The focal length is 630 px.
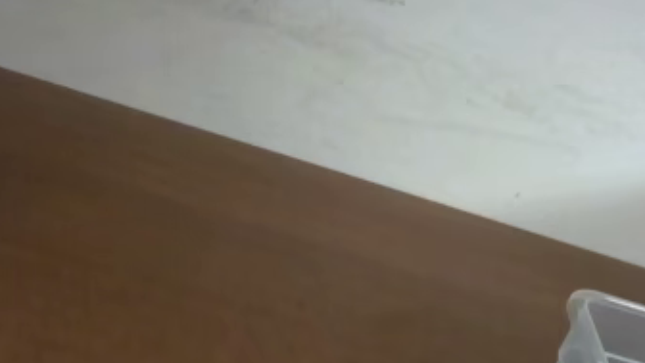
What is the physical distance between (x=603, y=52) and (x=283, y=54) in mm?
285

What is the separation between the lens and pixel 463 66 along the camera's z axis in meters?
0.571

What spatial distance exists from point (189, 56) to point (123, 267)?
0.266 m

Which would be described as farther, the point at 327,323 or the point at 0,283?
the point at 327,323

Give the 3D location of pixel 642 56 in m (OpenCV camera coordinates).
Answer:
(0.281, -0.109, 0.547)

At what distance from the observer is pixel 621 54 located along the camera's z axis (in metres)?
0.549

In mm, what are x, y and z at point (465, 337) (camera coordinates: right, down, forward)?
(101, 110, 428)

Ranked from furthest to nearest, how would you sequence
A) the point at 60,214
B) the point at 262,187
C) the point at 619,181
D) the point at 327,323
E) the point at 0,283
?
1. the point at 619,181
2. the point at 262,187
3. the point at 60,214
4. the point at 327,323
5. the point at 0,283

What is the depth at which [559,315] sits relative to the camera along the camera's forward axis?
486 millimetres

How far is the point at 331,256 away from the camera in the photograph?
18.83 inches

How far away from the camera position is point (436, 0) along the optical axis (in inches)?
21.82

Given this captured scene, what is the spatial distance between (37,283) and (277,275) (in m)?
0.153

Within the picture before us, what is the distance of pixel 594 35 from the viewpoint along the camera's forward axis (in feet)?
1.792

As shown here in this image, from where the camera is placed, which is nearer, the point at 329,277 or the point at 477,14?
the point at 329,277

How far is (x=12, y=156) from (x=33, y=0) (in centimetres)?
19.0

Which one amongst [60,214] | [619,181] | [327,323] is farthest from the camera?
[619,181]

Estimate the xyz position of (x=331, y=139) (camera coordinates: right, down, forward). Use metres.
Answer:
(0.009, -0.040, 0.614)

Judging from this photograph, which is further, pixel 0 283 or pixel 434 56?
pixel 434 56

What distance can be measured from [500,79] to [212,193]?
27.6 centimetres

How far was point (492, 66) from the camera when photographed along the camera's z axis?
567mm

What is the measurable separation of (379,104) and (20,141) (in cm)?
30.9

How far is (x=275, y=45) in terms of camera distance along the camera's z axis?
58.8cm

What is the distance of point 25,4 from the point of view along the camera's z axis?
0.606m
